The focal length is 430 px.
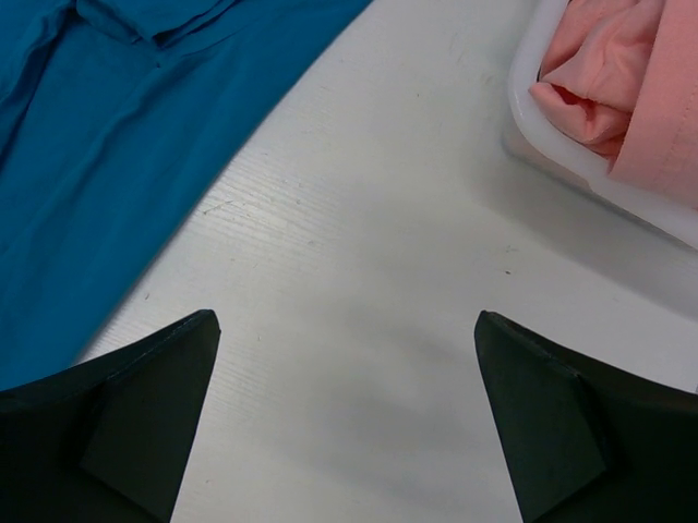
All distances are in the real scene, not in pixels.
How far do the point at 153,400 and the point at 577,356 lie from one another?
10.0 cm

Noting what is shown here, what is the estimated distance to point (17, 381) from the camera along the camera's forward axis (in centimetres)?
27.2

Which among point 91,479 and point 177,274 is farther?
point 177,274

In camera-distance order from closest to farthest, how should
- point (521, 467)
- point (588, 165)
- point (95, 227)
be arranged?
point (521, 467) < point (588, 165) < point (95, 227)

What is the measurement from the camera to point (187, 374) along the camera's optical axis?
0.122 meters

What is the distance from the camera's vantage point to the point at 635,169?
183mm

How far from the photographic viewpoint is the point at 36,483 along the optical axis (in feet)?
0.212

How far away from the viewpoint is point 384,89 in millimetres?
307

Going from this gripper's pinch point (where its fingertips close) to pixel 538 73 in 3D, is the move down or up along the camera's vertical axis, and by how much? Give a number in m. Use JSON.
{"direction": "up", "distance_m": 0.113}

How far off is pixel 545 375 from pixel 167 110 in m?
0.283

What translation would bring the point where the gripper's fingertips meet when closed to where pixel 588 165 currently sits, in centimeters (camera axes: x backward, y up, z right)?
(-5.9, 6.7, 11.9)

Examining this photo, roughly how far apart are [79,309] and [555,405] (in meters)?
0.289

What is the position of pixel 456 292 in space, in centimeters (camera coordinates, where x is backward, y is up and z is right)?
(-30.8, -2.4, 8.0)

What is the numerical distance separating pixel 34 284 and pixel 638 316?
0.427 m

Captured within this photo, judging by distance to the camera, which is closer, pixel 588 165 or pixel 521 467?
pixel 521 467

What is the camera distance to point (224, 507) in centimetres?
28.8

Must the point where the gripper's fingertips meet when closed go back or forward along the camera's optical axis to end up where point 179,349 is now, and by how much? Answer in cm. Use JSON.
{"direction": "back", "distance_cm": 3.2}

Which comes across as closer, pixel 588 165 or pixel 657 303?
pixel 588 165

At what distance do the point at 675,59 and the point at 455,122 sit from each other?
0.159m

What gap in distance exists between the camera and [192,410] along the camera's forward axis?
12.6cm

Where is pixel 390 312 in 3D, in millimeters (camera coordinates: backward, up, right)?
(-303, -37, 32)

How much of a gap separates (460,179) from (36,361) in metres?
0.311

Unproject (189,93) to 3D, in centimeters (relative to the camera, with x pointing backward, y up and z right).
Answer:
(-29.0, 11.3, -10.6)

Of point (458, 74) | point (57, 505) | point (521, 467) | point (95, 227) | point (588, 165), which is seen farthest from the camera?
point (458, 74)

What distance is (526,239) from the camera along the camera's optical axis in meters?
0.315

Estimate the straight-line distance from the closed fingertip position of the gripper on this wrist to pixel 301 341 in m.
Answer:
0.155

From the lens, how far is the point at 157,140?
0.287 metres
